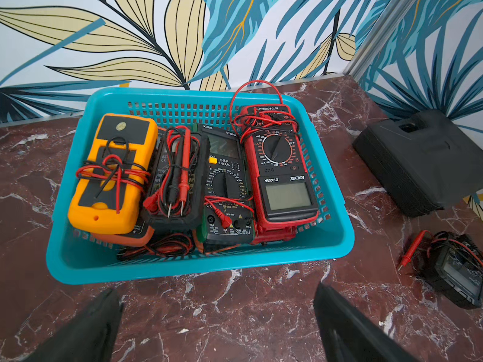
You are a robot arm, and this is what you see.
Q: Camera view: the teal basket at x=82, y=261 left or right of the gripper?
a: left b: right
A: a
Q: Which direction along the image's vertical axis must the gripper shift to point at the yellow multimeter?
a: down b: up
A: b
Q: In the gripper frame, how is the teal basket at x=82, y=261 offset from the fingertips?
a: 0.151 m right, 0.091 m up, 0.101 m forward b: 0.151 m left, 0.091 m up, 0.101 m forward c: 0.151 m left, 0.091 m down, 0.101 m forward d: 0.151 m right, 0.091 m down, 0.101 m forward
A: c
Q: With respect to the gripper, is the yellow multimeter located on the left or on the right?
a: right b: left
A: b
